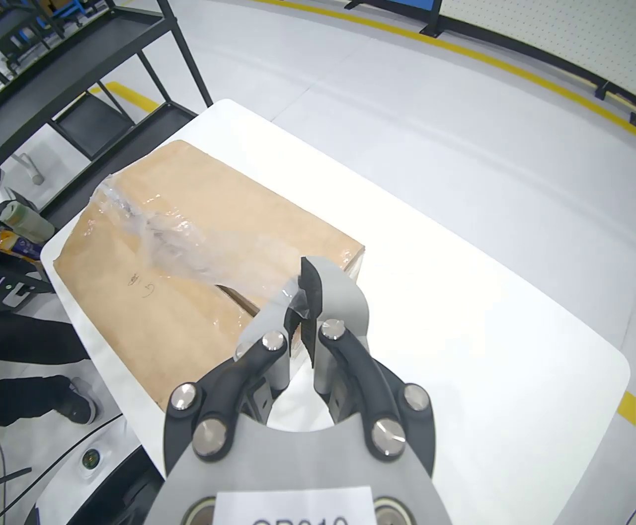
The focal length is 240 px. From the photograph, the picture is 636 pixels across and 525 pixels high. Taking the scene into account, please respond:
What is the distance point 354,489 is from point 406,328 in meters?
0.345

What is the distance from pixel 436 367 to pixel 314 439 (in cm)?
35.1

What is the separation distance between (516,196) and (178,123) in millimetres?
1531

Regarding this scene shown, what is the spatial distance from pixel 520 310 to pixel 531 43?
211.7cm

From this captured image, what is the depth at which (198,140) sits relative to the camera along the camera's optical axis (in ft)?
1.856

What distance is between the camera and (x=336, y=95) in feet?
4.728

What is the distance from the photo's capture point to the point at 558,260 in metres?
0.987

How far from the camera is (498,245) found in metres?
1.033

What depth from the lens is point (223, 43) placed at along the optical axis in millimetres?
1745

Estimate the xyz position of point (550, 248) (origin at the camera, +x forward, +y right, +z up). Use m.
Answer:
(1.009, 1.058, 0.063)

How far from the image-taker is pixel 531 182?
1.136 metres

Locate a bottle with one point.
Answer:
(25, 221)

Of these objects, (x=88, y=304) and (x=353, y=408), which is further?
(x=88, y=304)

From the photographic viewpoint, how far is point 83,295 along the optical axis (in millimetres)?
262

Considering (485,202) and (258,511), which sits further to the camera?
(485,202)

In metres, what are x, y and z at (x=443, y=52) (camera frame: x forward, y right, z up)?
(1.552, 0.914, 1.461)

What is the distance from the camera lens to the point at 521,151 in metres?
1.211

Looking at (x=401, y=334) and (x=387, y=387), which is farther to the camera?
(x=401, y=334)
